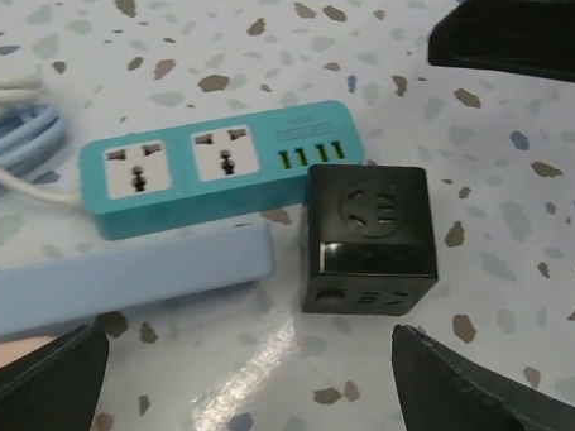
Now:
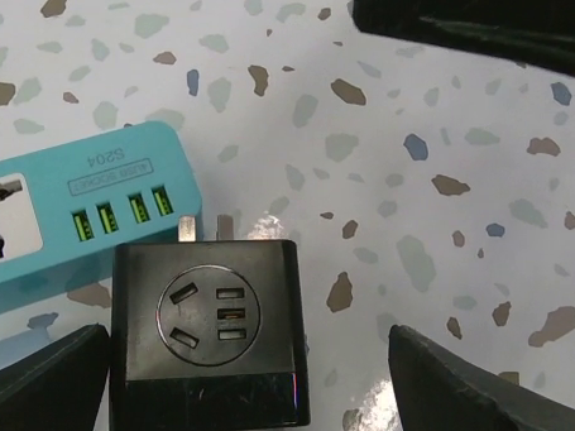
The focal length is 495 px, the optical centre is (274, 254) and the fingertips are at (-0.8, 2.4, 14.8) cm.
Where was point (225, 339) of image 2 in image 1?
[383, 223]
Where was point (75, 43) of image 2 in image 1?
[270, 53]
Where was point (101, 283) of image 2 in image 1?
[283, 208]
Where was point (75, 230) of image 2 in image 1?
[280, 162]
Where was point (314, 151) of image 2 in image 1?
[439, 136]
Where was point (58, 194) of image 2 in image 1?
[270, 139]
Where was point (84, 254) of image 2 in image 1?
[285, 177]
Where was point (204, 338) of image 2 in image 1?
[368, 221]
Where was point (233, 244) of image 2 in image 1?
[387, 168]
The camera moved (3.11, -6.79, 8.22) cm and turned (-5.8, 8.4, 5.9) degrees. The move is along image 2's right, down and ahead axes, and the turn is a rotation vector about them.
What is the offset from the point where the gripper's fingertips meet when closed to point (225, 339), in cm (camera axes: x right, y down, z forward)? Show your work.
In image 1: (383, 223)
Lens distortion: small
Corrected for the turn = (383, 223) rotated by (5.8, -8.4, -5.9) degrees = (303, 166)
Disparity in y = 166 - 339 = -173 px
Pixels from centre = 166 - 254 = -88 px
Depth = (focal length * move down - pixels from centre * move ahead) / disparity = (495 * (-6.79) - (-88) * 8.22) / (-173) = (-3361.05 - (-723.36)) / (-173) = -2637.69 / (-173) = 15.2 cm
Right of the camera = (x - centre x) * depth / focal length = (225 - 274) * 15.2 / 495 = -1.5 cm
Down from the camera = (y - centre y) * depth / focal length = (339 - 254) * 15.2 / 495 = 2.6 cm
From the fingertips = (right, down, depth) - fingertips = (-1.5, 2.6, 15.2) - (-0.8, 2.4, 14.8) = (-0.7, 0.2, 0.4) cm
If I closed now, would that point be between the fingertips? yes
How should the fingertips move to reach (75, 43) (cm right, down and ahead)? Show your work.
In image 1: (270, 53)
Lens distortion: small
Corrected for the turn = (270, 53) rotated by (5.8, -8.4, -5.9) degrees = (170, -6)
Disparity in x = 170 - 75 = 95 px
Pixels from centre = 170 - 274 = -104 px
Depth = (focal length * move right - pixels from centre * move ahead) / disparity = (495 * 3.11 - (-104) * 8.22) / 95 = (1539.45 - (-854.88)) / 95 = 2394.33 / 95 = 25.2 cm
Right of the camera: about -10.3 cm
Down from the camera: about -10.9 cm
From the fingertips = (right, down, depth) - fingertips = (-10.3, -10.9, 25.2) - (-0.8, 2.4, 14.8) = (-9.5, -13.3, 10.4) cm
If I closed now, would that point be between the fingertips? no
